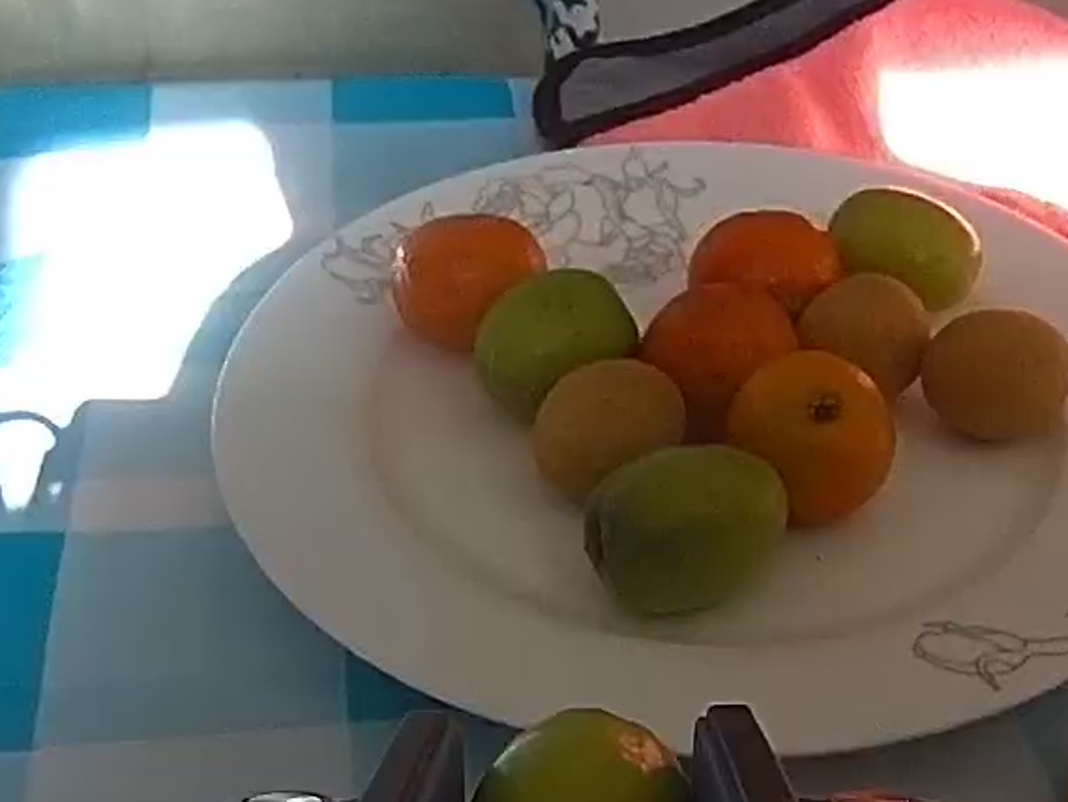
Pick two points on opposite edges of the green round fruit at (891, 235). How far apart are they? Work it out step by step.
Real span: about 3.6 cm
Edge pixels: (836, 210), (979, 275)
Span in the image = sqrt((979 - 836)^2 + (275 - 210)^2) = 157 px
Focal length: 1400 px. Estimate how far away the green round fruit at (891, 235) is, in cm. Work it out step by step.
Distance from the camera = focal length * real span / span in the image = 1400 * 3.6 / 157 = 32.1 cm
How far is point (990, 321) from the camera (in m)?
0.278
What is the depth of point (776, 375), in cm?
25.7
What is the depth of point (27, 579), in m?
0.258
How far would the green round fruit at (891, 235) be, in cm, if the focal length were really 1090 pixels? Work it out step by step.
Distance from the camera = focal length * real span / span in the image = 1090 * 3.6 / 157 = 25.0 cm
